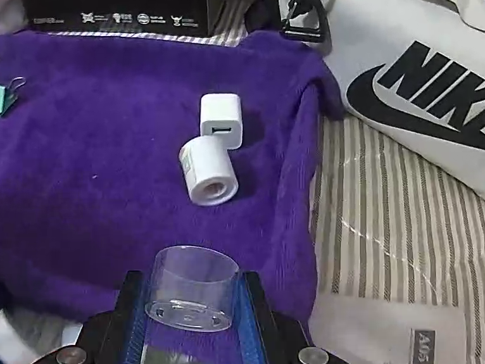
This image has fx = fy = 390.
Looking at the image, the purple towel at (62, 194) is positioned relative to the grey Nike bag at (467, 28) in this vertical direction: down.
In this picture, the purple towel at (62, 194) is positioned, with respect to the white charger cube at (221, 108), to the left.
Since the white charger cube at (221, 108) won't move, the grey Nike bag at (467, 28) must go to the left in the image to meet it.
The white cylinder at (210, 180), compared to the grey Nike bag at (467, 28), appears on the left side in the image.
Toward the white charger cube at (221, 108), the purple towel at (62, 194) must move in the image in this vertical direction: up.
